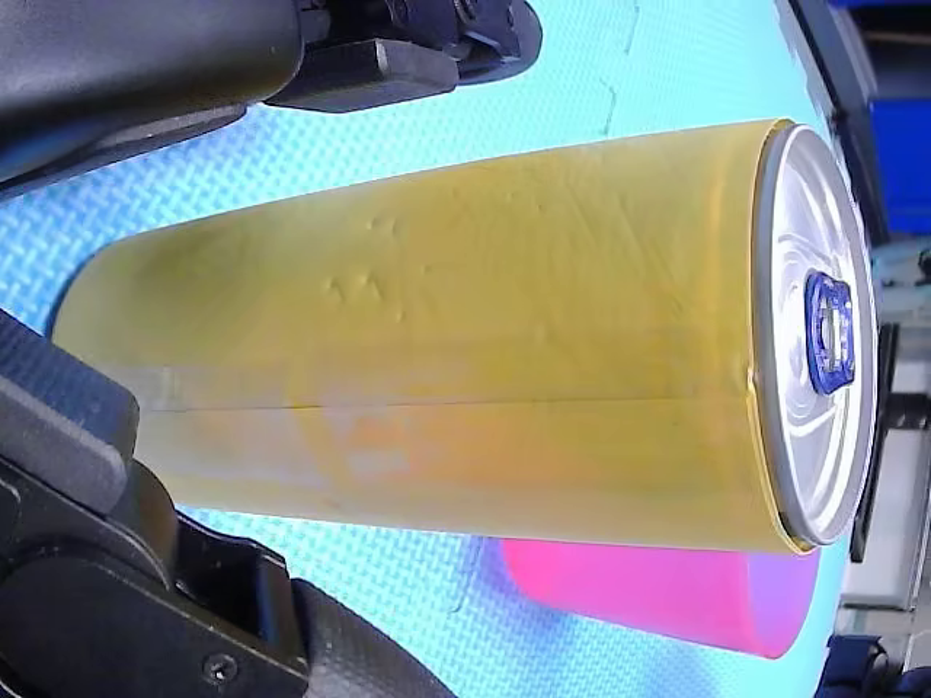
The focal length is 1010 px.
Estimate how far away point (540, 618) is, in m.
0.304
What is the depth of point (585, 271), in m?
0.100
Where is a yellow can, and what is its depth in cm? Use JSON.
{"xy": [586, 342], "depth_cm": 9.9}
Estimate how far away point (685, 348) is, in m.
0.092
